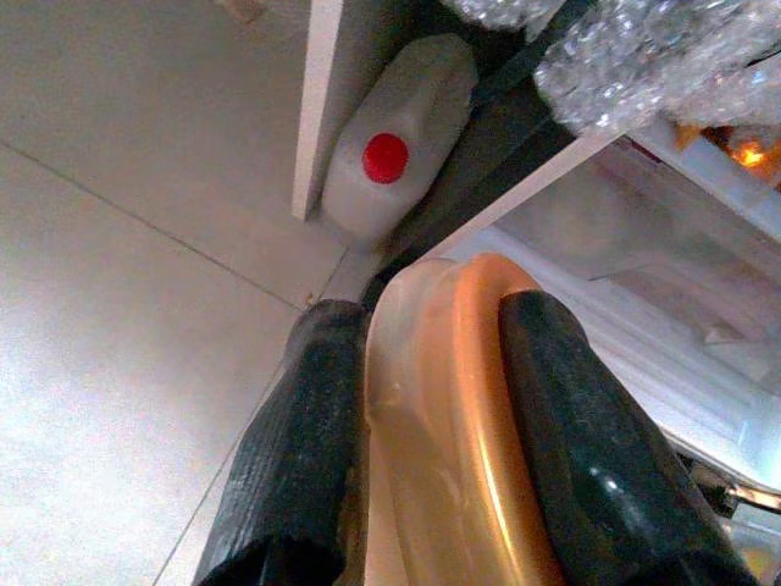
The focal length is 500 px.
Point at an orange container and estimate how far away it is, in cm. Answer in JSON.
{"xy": [446, 416], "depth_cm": 7.0}
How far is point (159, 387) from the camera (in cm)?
60.2
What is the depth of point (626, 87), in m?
0.164
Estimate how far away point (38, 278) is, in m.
0.586
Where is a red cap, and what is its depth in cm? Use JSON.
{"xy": [397, 139], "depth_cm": 45.0}
